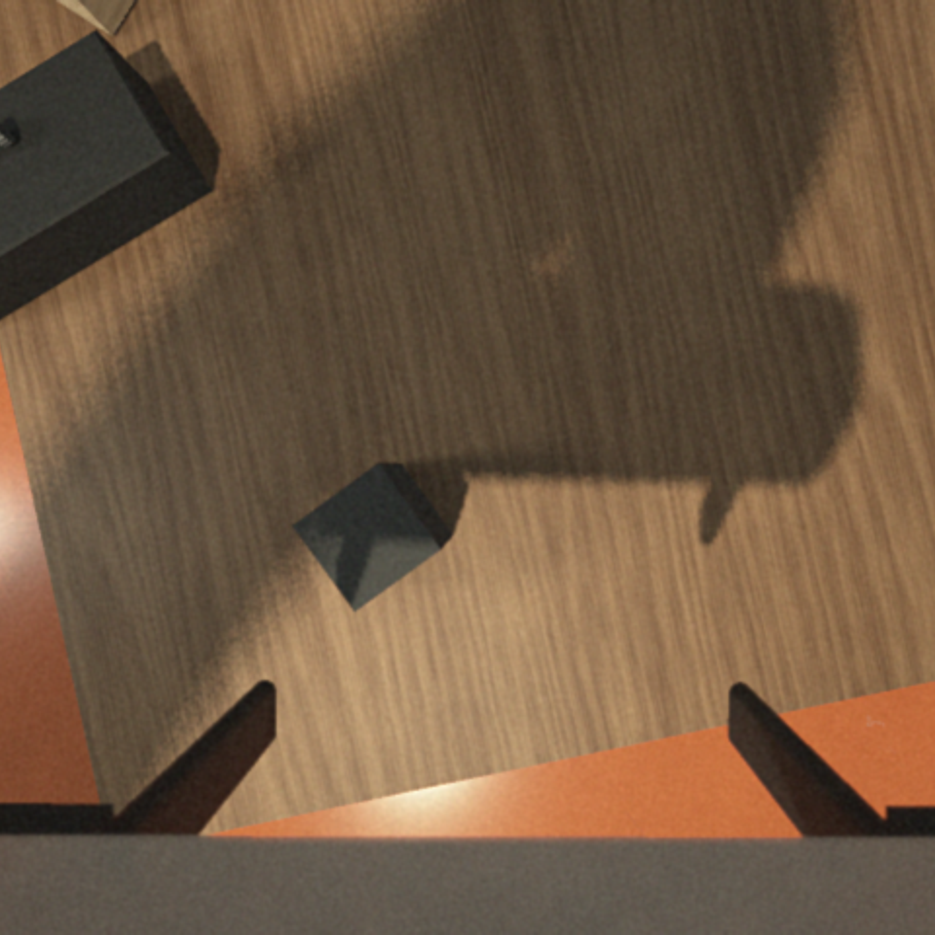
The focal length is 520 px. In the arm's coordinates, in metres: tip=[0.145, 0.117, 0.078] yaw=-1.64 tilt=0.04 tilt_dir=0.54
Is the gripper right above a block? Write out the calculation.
Block: pixel (373, 532)
Spot straight below the gripper: (507, 623)
Offset right in the image ≈ -0.037 m
Offset up in the image ≈ 0.033 m
Image right, in the arm's axes = (cos(yaw), sin(yaw)) = (cos(-1.64), sin(-1.64)) = (-0.069, -0.998)
Image up, in the arm's axes = (-sin(yaw), cos(yaw)) = (0.998, -0.069)
Move = offset right × image right + offset up × image up = -0.037 × (-0.069, -0.998) + 0.033 × (0.998, -0.069) = (0.035, 0.035) m
Target = tip + move = (0.145, 0.117) + (0.035, 0.035) = (0.180, 0.152) m
Length of the move = √(0.035² + 0.035²) = 0.049 m
Lined up (within 0.02 m)? 0.049 ≥ 0.02, so no
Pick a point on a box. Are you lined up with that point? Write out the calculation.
Box: pixel (37, 187)
Spot straight below the gripper: (507, 623)
Offset right in the image ≈ -0.138 m
Offset up in the image ≈ 0.132 m
Image right, in the arm's axes = (cos(yaw), sin(yaw)) = (cos(-1.64), sin(-1.64)) = (-0.069, -0.998)
Image up, in the arm's axes = (-sin(yaw), cos(yaw)) = (0.998, -0.069)
Move = offset right × image right + offset up × image up = -0.138 × (-0.069, -0.998) + 0.132 × (0.998, -0.069) = (0.141, 0.129) m
Target = tip + move = (0.145, 0.117) + (0.141, 0.129) = (0.286, 0.246) m
Length of the move = √(0.141² + 0.129²) = 0.191 m
Lined up (within 0.02 m)? 0.191 ≥ 0.02, so no
